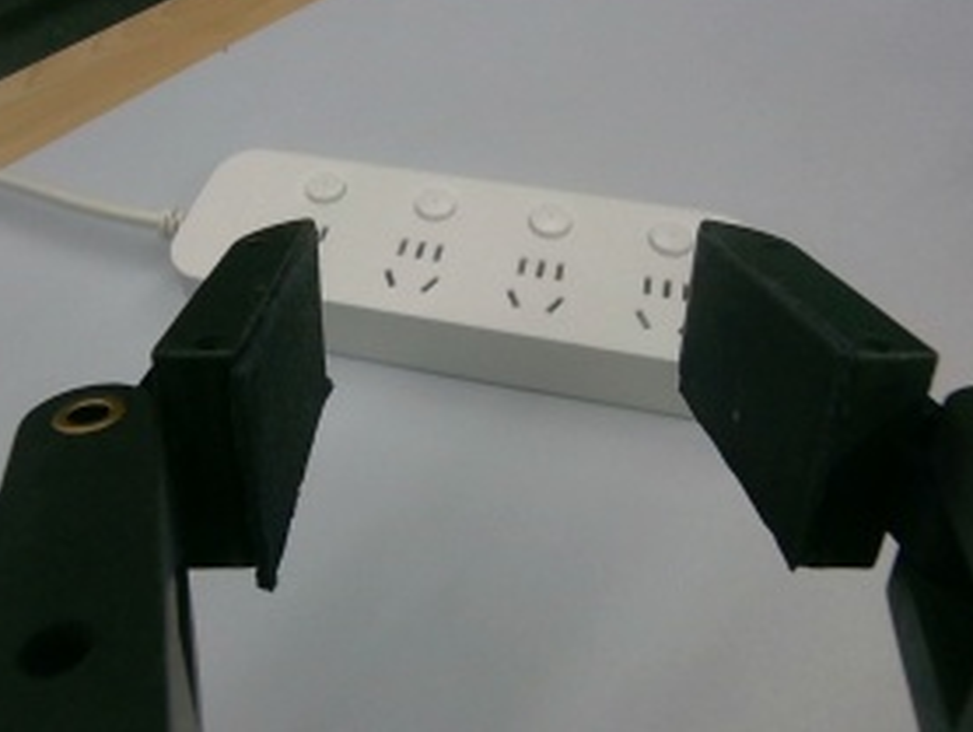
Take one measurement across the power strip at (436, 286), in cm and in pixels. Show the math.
True span ≈ 7.5 cm
Edge pixels: (424, 370), (452, 176)
Apparent span = √((452 - 424)² + (370 - 176)²) = 196 px
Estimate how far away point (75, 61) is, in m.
0.427
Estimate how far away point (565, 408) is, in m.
0.263
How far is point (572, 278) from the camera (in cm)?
25.8
